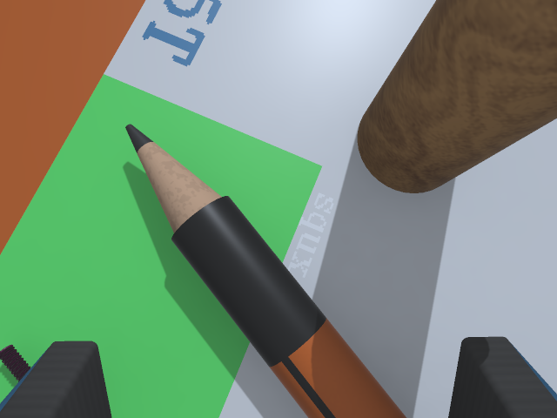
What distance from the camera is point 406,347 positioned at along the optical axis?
114 millimetres

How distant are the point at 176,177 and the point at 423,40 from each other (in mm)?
63

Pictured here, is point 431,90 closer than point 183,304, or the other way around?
point 431,90

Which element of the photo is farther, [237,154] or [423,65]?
[237,154]

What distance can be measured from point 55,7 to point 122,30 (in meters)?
0.021

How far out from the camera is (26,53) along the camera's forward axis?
12.4 cm

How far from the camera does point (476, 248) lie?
121mm

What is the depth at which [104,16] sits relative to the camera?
0.420ft

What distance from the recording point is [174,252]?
115 mm

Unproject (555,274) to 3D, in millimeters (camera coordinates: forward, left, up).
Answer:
(121, -80, -19)

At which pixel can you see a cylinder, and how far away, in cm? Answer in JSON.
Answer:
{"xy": [462, 91], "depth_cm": 7.2}

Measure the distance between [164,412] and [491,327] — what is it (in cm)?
9.0

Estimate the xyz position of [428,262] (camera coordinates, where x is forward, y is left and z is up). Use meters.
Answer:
(0.120, -0.042, -0.015)

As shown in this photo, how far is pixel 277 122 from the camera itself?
0.410 feet

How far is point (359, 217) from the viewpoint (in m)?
0.121

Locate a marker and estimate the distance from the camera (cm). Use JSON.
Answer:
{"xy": [262, 294], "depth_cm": 9.6}

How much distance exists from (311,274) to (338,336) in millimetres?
21

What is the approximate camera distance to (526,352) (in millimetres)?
116
